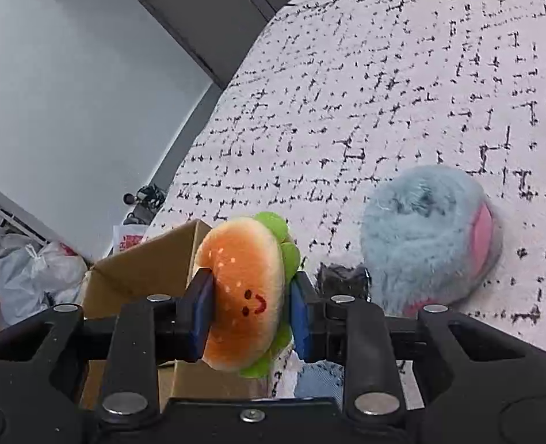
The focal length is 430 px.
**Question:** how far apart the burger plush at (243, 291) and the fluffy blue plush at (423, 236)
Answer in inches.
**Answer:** roughly 5.1 in

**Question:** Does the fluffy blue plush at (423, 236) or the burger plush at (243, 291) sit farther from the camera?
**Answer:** the fluffy blue plush

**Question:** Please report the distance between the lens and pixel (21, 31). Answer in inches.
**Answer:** roughly 44.3 in

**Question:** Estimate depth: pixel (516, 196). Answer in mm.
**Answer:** roughly 254 mm

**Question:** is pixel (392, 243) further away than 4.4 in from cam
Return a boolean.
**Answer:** true

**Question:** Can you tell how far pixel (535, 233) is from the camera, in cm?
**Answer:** roughly 23.1 cm

